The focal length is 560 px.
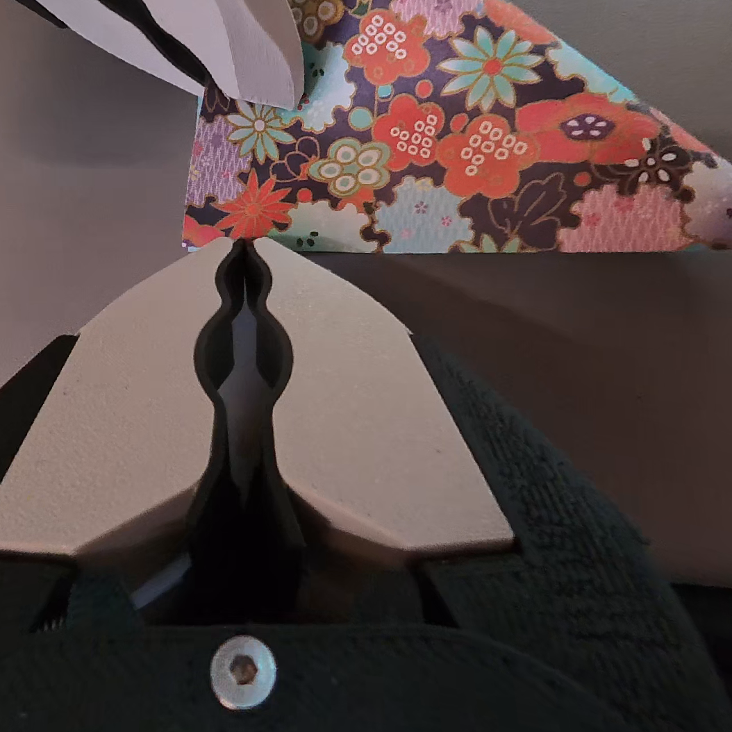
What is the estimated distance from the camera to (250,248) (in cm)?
11.5

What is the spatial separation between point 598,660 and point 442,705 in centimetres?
1.8

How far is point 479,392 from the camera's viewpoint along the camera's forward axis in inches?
3.56

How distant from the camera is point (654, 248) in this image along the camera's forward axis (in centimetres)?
13.6

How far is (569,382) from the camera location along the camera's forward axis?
14.7cm

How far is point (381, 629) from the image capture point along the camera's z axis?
5.8 cm

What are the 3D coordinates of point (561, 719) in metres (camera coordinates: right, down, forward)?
(0.015, 0.028, 0.056)

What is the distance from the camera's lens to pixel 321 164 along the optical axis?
14.4 cm

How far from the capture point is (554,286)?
14.9cm

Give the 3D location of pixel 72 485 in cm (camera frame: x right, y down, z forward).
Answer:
(-3.7, 1.5, 6.6)

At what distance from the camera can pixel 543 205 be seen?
13.9 centimetres

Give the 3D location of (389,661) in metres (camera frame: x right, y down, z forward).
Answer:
(0.001, 0.025, 0.056)

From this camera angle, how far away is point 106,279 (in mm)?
136
